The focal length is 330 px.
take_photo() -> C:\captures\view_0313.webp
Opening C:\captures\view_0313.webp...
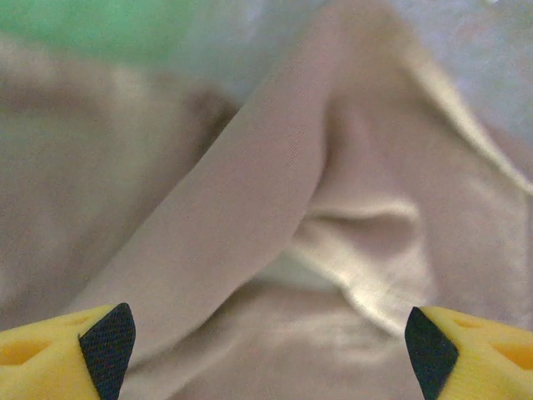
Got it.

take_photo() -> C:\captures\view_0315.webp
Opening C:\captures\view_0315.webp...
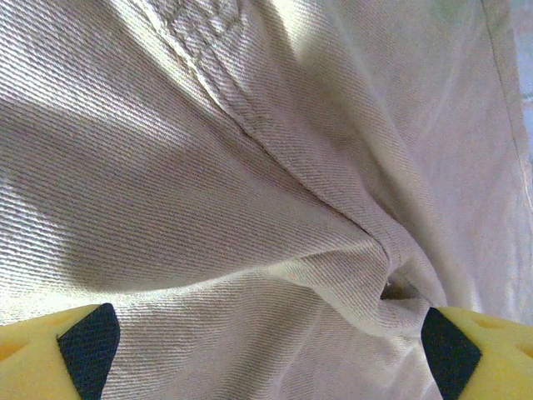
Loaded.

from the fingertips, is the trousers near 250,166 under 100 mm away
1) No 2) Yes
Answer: 2
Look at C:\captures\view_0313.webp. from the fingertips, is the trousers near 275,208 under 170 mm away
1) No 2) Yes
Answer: 2
